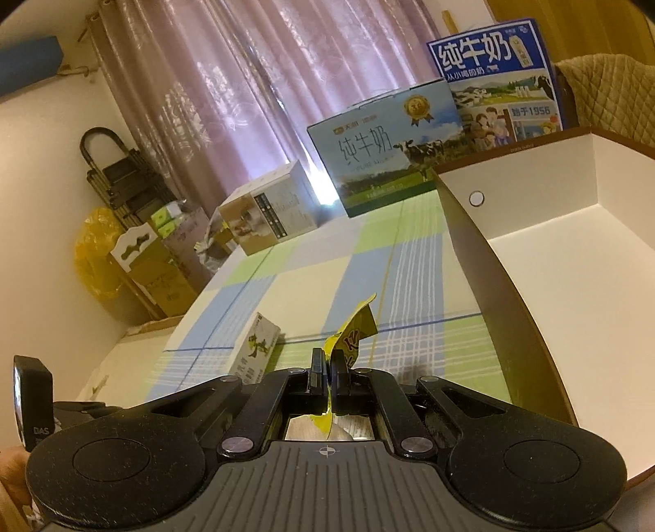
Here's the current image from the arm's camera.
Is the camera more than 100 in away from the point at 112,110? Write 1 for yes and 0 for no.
0

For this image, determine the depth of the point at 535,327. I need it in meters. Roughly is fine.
approx. 0.10 m

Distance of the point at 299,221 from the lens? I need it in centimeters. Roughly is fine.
approx. 63 cm

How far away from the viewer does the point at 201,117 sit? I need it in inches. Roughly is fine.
approx. 57 in

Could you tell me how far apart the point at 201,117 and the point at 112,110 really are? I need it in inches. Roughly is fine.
approx. 33 in

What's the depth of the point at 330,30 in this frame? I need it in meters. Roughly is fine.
approx. 1.07 m

